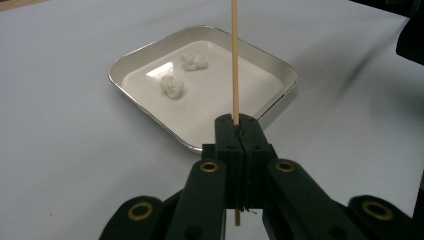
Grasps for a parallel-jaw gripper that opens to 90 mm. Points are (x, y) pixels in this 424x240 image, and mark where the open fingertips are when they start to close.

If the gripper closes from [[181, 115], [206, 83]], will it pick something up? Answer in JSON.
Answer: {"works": false, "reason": "misses"}

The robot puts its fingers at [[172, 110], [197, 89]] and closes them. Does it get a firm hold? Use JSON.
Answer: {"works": false, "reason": "slips"}

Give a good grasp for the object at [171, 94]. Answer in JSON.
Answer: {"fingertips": [[154, 81], [188, 102]]}

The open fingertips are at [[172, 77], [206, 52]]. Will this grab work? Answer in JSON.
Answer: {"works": true}

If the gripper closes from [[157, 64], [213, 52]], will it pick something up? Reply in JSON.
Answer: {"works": false, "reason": "slips"}

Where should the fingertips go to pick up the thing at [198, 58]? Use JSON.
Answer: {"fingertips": [[165, 72], [223, 60]]}

